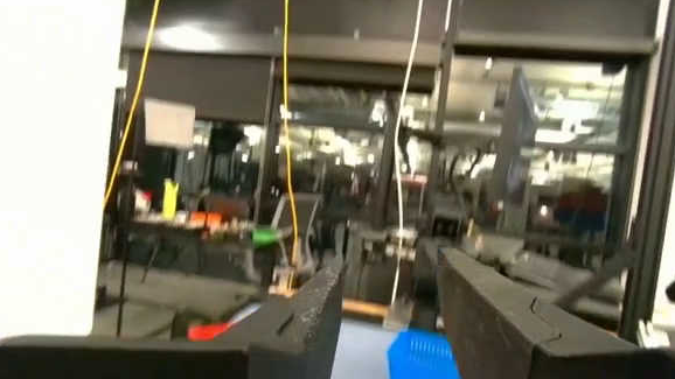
Please report the distance between the lens and the spot at column 587, row 142. [m]
3.08m.
Find the difference in distance from the camera, the spot at column 256, row 280 versus the spot at column 637, row 314. [m]
2.39m.
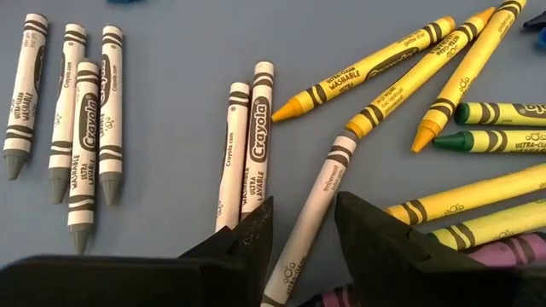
Please report the distance between the lens and the spot at column 206, row 128. [m]
0.12m.
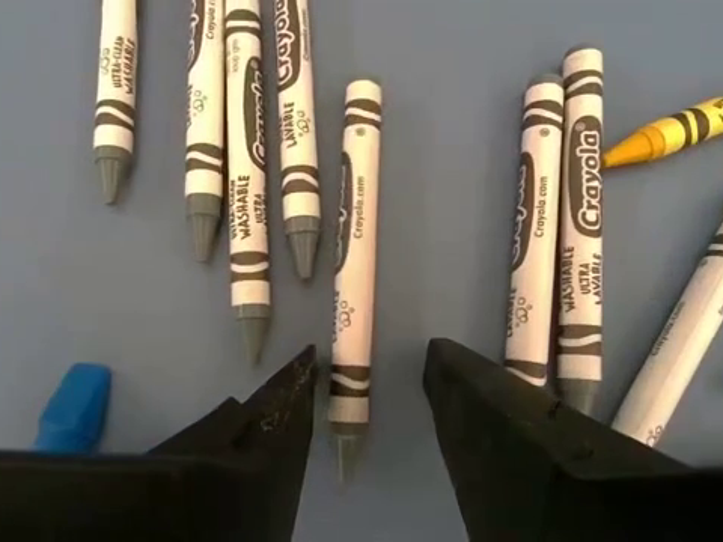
Please report the distance between the lens and the spot at column 196, row 341. [m]
0.11m.
